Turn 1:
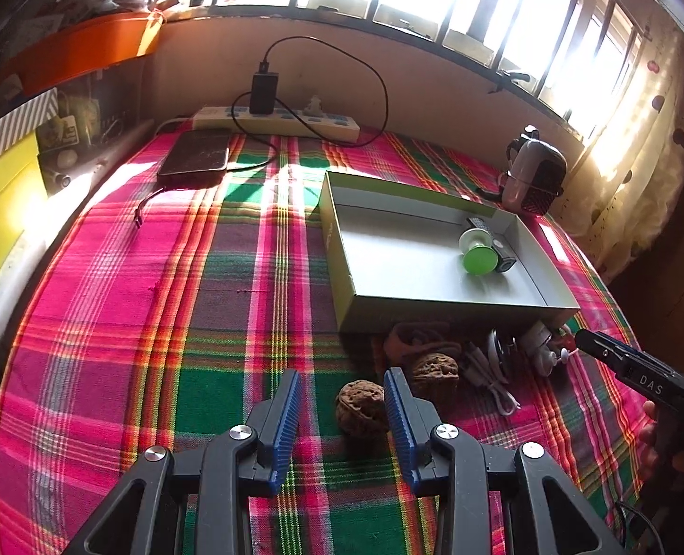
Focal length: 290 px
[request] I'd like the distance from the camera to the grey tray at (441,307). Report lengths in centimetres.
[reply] about 17.0 centimeters
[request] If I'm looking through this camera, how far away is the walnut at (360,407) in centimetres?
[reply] about 12.4 centimeters
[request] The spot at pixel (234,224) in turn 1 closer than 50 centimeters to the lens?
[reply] yes
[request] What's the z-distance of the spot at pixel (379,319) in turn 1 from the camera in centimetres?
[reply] about 17.1 centimeters
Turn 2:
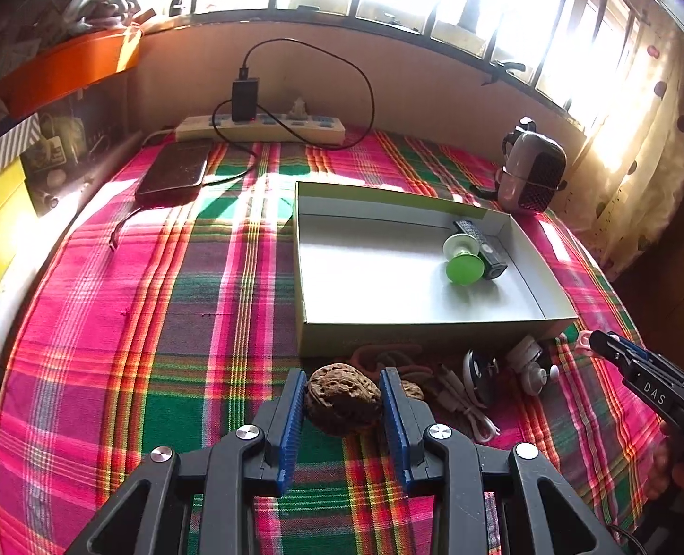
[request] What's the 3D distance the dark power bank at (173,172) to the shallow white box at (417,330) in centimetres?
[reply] about 29.4 centimeters
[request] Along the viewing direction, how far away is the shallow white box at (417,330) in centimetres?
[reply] about 16.0 centimeters
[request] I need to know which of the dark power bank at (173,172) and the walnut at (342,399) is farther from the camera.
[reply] the dark power bank
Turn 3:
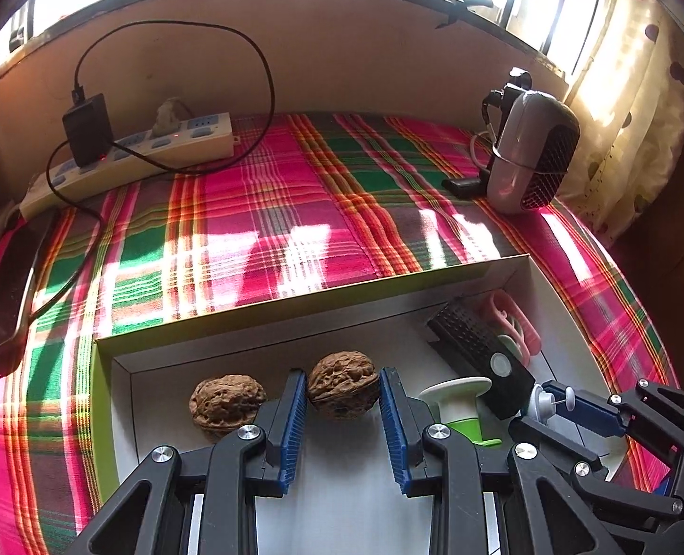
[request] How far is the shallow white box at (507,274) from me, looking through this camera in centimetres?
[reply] about 17.0 centimeters
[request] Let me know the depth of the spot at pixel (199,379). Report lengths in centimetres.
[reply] about 11.8 centimeters
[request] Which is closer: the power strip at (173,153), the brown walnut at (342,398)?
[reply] the brown walnut
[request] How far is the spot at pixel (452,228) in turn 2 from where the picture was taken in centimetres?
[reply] about 29.7 centimeters
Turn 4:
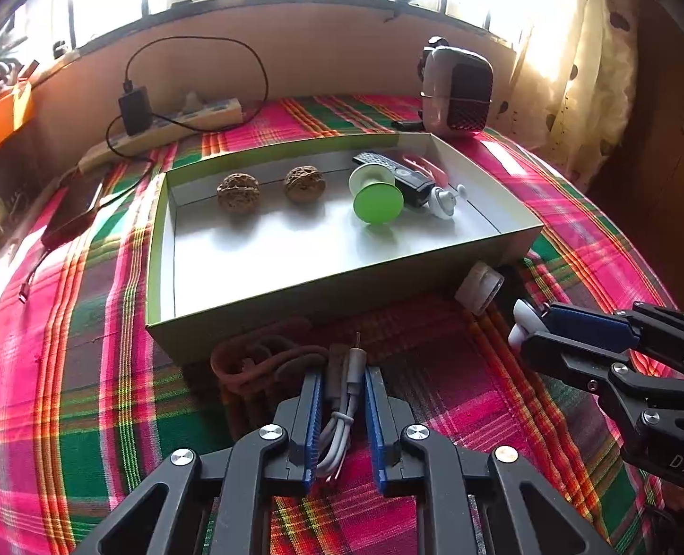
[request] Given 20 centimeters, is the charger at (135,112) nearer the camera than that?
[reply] no
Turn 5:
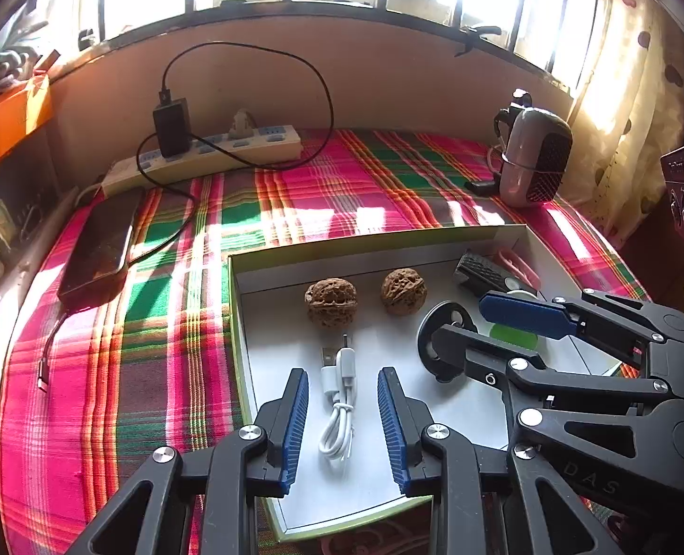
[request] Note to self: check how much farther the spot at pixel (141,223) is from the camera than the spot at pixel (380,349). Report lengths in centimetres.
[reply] about 7.2 centimeters
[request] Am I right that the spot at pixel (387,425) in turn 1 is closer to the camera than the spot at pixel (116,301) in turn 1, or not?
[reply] yes
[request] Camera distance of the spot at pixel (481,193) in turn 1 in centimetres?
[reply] about 42.2 centimeters
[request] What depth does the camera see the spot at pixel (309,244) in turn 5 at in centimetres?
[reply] about 17.2 centimeters
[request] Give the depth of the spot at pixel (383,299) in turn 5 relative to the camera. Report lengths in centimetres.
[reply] about 17.4 centimeters
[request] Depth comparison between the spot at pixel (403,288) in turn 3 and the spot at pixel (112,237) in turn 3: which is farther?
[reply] the spot at pixel (112,237) in turn 3
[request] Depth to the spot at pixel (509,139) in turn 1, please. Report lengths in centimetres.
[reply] about 55.4 centimeters
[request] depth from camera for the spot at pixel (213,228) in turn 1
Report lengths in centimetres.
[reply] about 22.0 centimeters
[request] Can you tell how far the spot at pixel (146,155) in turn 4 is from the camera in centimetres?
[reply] about 29.9 centimeters
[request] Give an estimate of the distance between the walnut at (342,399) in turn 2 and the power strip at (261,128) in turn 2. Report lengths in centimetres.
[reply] about 39.5 centimeters
